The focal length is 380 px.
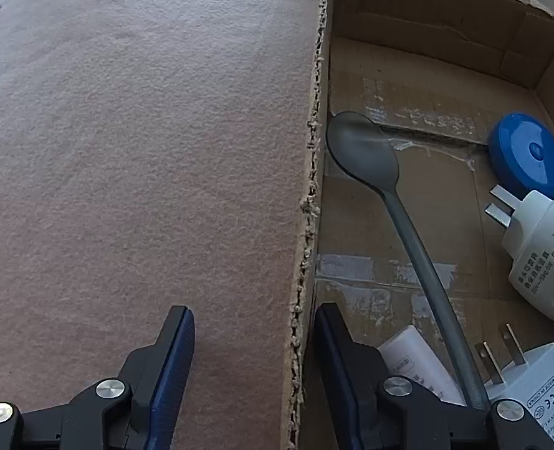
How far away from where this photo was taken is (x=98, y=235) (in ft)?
0.470

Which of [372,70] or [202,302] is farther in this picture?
[372,70]

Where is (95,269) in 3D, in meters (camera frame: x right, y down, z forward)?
(-0.070, 0.017, 0.136)

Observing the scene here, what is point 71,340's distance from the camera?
121 millimetres

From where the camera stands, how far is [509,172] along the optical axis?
161 millimetres

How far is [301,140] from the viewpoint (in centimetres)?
17.6

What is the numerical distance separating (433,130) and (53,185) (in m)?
0.186

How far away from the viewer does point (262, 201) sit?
0.158m

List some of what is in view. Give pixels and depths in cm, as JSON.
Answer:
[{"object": "blue round lid", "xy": [529, 158], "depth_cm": 16.2}, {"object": "white charger", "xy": [551, 394], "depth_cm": 9.5}, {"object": "grey spoon", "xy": [395, 201], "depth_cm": 14.4}]

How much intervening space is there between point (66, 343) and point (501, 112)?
252 mm

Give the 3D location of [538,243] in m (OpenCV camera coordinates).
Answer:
(0.094, 0.007, 0.116)

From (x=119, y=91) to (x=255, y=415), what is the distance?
0.559 ft

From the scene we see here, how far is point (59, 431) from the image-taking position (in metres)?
0.064

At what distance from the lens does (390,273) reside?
14.2cm

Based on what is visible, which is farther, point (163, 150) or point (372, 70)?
point (372, 70)

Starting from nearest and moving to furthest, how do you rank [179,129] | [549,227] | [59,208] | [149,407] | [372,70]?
[149,407] → [549,227] → [59,208] → [179,129] → [372,70]

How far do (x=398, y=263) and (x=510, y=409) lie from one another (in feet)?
0.271

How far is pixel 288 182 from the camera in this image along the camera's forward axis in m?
0.164
